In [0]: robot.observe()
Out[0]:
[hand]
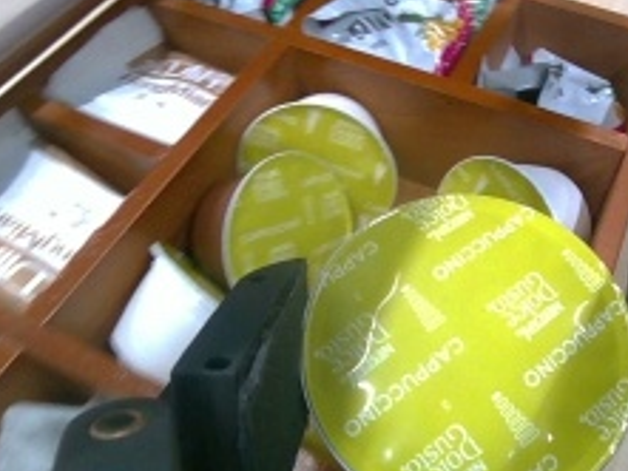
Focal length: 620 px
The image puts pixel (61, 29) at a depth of 9 inches.
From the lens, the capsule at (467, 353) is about 3 inches away.
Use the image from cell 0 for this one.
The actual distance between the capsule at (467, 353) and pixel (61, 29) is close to 7 inches.
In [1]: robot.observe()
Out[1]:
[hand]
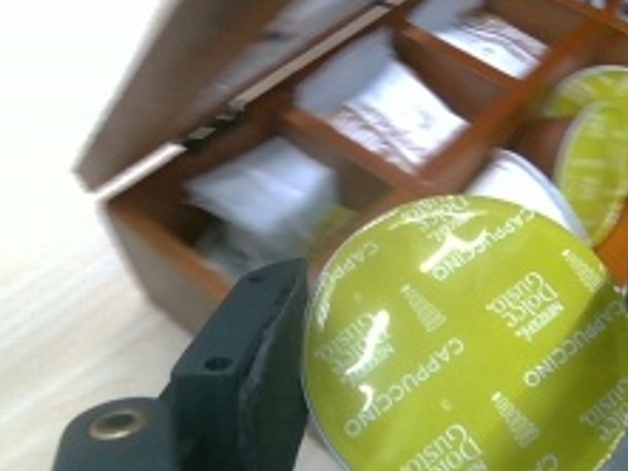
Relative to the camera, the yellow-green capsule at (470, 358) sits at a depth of 3 inches.
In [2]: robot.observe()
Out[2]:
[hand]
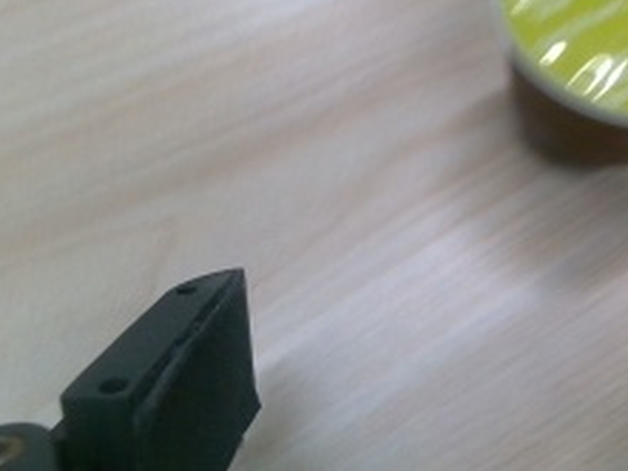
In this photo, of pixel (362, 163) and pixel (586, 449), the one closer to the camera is pixel (586, 449).
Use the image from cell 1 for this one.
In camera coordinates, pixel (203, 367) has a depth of 3 inches.
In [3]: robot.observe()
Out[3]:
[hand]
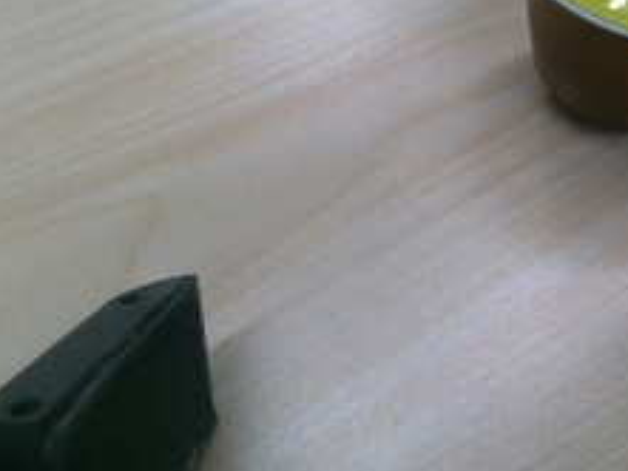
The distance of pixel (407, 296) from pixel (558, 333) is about 1 inch.
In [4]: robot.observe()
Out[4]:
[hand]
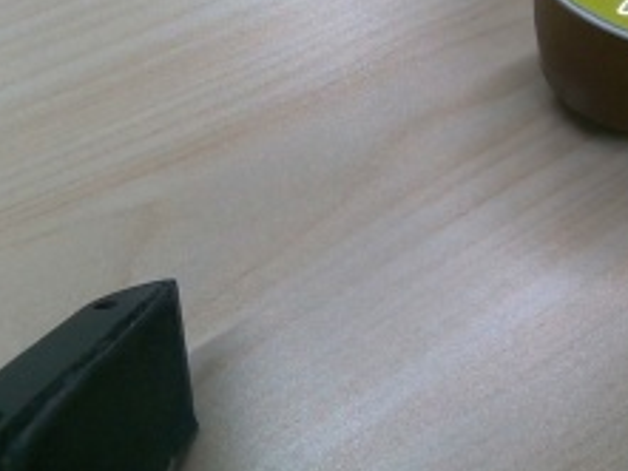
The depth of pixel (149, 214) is 5 inches.
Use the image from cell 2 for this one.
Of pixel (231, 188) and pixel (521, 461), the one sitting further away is pixel (231, 188).
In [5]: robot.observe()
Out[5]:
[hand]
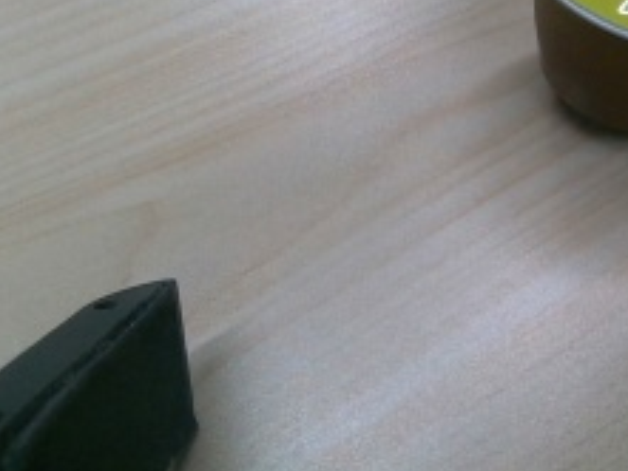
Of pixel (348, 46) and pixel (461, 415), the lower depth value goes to pixel (461, 415).
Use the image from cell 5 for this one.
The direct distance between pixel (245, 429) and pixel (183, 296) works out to 1 inch.
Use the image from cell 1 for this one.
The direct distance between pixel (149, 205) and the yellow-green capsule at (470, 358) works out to 5 inches.
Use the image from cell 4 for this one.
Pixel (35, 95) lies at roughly 6 inches from the camera.
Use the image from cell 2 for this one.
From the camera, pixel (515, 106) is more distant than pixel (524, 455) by 1 inch.
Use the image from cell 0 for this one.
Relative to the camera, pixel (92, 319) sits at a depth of 7 inches.
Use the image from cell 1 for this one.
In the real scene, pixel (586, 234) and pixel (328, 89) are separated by 4 inches, point to point.
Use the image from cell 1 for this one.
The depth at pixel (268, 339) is 3 inches.
